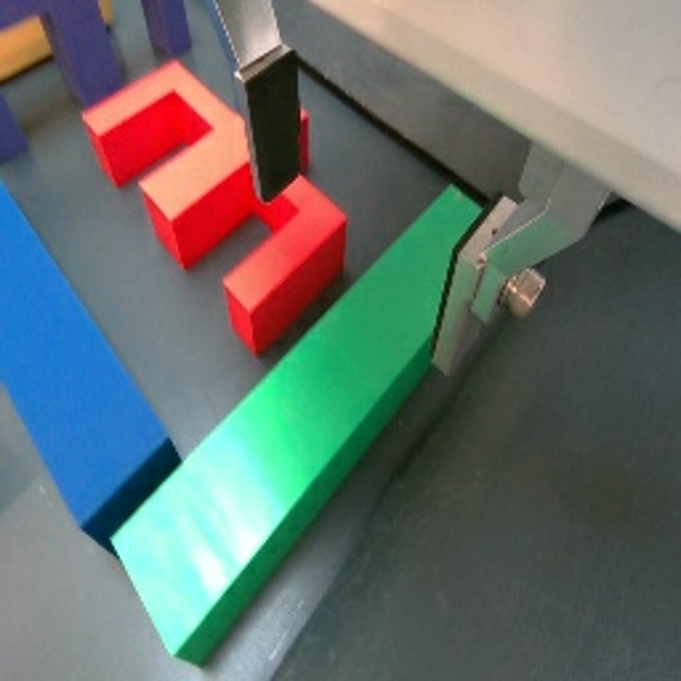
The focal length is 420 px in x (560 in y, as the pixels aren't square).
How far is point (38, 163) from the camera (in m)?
0.274
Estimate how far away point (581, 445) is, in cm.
14.5
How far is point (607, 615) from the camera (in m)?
0.106
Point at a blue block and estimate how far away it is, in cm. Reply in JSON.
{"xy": [99, 440], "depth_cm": 15.7}
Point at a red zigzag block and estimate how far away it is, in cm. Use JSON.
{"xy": [203, 192], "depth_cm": 22.5}
